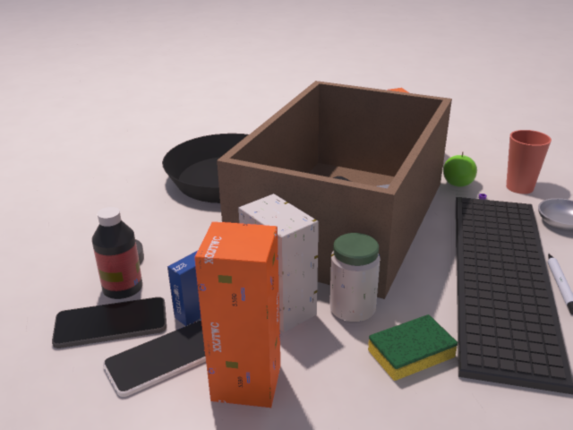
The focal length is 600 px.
[request] Tell me how far it is between the cup @ column 525, row 159 and the marker @ column 561, row 282. Give it in meters.
[reply] 0.287 metres
[request] Order the marker @ column 561, row 282 and the box @ column 240, row 312 by distance to the camera: which is closest?
[reply] the box
[request] I'd like the distance from the camera to the surface at column 531, row 225. Give it in meters.
[reply] 0.993 metres
[request] Guess how far the cup @ column 525, row 159 is from the lens. Give it in meters.
[reply] 1.076 metres
[request] does the surface at column 71, row 345 sit closer to the lens than the surface at column 299, row 77 does
[reply] yes
[request] Distance of the keyboard @ column 506, row 299 relative to the box @ column 240, row 312 in meters?
[reply] 0.409 metres
[request] In this picture, how far from the camera is the keyboard @ column 506, row 299 in meters?
[reply] 0.834 metres
